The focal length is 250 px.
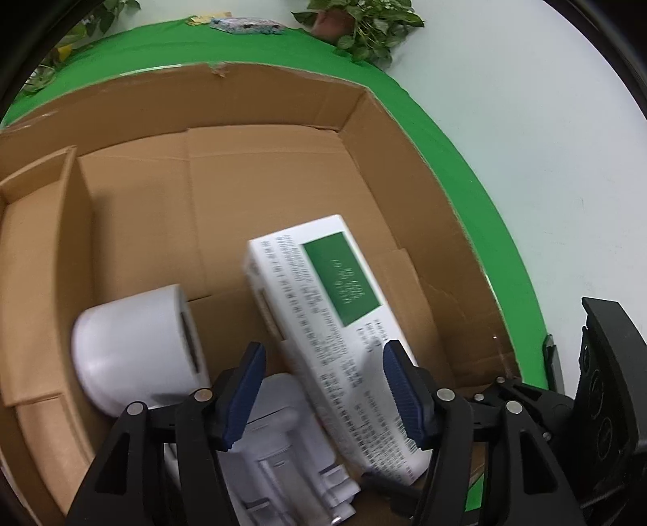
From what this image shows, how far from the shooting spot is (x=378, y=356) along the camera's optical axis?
129 mm

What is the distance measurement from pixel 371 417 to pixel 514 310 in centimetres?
32.9

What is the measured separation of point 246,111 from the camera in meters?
0.165

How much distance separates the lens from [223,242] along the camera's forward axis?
153 mm

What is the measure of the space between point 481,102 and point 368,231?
525 millimetres

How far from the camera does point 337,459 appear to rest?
123 millimetres

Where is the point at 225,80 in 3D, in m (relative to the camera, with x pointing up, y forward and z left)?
(0.140, 0.122, 0.069)

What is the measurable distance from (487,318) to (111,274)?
0.262m

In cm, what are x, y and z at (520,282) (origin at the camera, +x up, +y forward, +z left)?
(-0.4, 35.0, -36.0)

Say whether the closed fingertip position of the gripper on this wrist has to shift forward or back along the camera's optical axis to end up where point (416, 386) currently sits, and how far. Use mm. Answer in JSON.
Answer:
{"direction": "back", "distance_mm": 48}

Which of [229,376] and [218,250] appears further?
[218,250]

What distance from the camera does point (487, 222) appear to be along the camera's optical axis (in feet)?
1.198

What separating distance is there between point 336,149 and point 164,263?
194 millimetres

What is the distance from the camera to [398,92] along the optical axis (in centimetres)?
48.6

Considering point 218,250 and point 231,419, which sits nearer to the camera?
point 231,419

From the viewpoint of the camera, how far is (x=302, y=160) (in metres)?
0.206

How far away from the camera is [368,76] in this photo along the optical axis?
1.500 feet

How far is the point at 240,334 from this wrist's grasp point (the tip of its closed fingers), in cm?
4.9

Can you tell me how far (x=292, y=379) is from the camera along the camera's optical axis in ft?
0.426

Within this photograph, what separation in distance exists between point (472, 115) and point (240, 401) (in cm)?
66.8

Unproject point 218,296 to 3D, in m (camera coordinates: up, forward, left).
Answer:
(-0.010, 0.140, 0.063)

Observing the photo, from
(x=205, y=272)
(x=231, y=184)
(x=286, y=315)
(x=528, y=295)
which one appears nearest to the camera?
(x=286, y=315)

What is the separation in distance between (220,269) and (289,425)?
0.334ft

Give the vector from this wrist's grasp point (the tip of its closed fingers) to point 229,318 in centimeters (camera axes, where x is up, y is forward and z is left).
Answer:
(1.2, 0.7, 5.6)

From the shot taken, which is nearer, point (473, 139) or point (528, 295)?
point (528, 295)

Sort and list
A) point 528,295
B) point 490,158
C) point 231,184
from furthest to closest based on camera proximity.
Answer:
point 490,158, point 528,295, point 231,184

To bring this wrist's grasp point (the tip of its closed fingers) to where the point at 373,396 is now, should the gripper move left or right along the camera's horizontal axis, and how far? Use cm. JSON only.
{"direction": "right", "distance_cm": 2.7}
